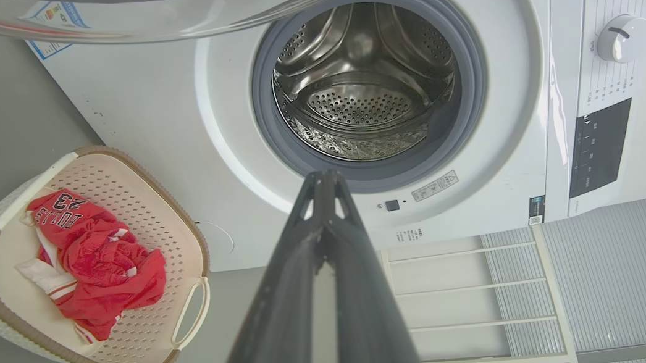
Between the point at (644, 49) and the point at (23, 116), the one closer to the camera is the point at (644, 49).
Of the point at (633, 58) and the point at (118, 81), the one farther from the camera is the point at (118, 81).
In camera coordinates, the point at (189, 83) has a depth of 445 millimetres.
